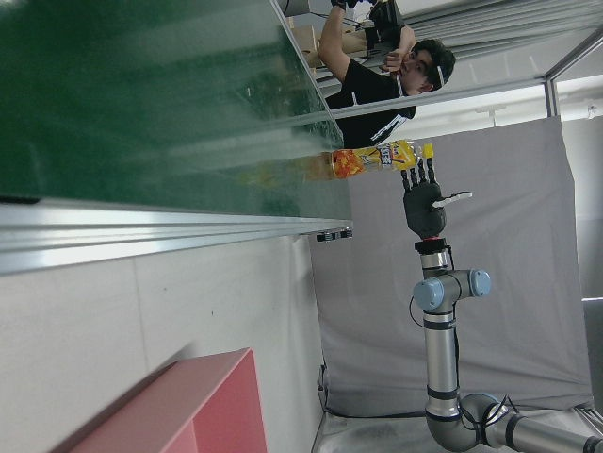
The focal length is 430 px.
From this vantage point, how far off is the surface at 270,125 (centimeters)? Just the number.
42.9

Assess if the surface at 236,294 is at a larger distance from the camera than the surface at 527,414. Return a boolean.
False

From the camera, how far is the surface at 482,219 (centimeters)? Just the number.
154.9

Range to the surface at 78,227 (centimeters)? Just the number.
14.1

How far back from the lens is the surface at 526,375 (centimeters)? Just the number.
152.6

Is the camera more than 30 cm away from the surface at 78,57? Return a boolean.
False

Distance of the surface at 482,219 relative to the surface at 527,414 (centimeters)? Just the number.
68.5

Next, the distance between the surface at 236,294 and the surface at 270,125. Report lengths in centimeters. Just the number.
47.7

